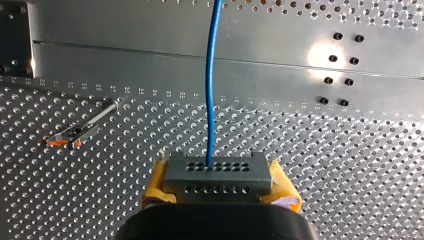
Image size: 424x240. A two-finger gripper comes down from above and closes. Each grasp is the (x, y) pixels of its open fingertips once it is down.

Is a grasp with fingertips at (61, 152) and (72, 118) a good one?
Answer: Yes

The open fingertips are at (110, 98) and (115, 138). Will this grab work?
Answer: No

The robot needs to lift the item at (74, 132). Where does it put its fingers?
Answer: [[28, 130], [112, 140]]

